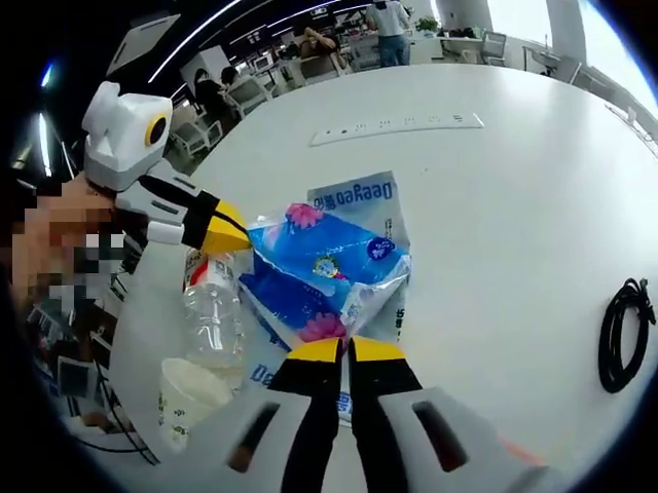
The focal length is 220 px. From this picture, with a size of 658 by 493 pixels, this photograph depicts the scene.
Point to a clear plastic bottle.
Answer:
(213,308)

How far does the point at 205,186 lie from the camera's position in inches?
16.82

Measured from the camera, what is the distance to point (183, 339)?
0.19m

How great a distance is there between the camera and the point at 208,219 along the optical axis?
0.15m

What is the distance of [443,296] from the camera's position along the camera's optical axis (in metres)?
0.15

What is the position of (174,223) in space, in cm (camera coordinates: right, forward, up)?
(-12.5, 12.7, 1.2)

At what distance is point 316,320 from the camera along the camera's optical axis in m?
0.14

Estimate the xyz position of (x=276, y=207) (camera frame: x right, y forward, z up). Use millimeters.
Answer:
(-84, 271, 40)

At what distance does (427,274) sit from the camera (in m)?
0.16

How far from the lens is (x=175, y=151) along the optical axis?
3532 millimetres

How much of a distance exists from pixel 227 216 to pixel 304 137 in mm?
276

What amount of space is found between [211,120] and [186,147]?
22.08 inches

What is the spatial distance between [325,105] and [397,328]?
0.54 metres

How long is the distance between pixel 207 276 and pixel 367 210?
161 millimetres

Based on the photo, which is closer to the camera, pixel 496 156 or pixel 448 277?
pixel 448 277

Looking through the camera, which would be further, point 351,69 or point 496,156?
point 351,69

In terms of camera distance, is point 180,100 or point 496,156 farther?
point 180,100

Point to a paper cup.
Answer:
(191,396)

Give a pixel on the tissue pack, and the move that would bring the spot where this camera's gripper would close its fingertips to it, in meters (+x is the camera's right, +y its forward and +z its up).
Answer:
(324, 262), offset (-0.023, 0.031, 0.038)

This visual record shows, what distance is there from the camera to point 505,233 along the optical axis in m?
0.15
